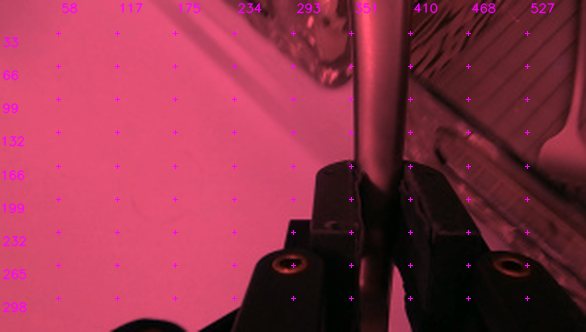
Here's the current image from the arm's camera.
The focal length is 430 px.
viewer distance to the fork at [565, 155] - 19.2 cm
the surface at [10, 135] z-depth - 26.0 cm
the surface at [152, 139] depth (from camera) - 24.0 cm
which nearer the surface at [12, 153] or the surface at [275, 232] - the surface at [275, 232]
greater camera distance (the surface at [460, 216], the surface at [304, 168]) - the surface at [304, 168]
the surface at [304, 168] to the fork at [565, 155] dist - 12.5 cm
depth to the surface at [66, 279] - 22.2 cm
